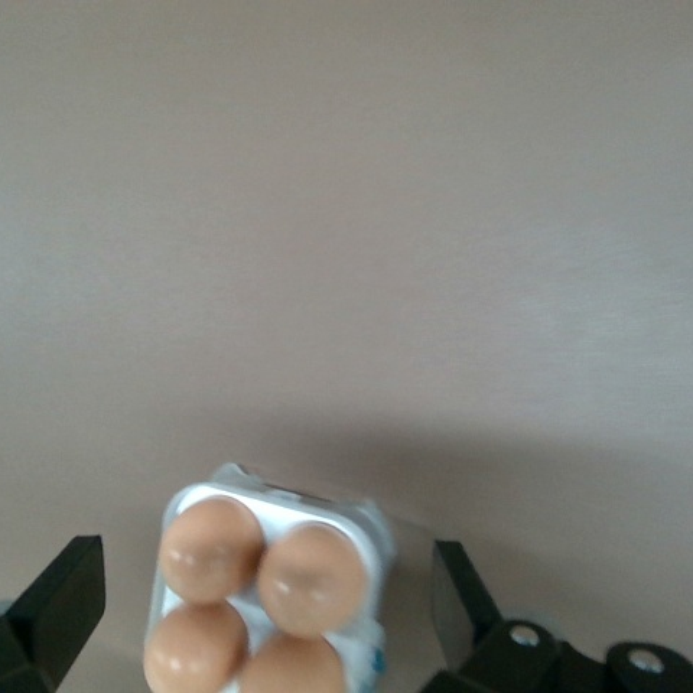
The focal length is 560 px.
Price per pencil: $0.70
vertical offset, wrist-cam image, gripper line to the box at x=266, y=585 27 millimetres down
camera to the box at x=266, y=585 distance pls approximately 195 millimetres
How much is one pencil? $0.70
How far do I need to slide sideways to line up with the box at x=266, y=585? 4 millimetres left
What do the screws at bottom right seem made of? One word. metal
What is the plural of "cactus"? cacti or cactuses
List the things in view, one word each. eggs, carton, gripper
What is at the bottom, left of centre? a carton of eggs
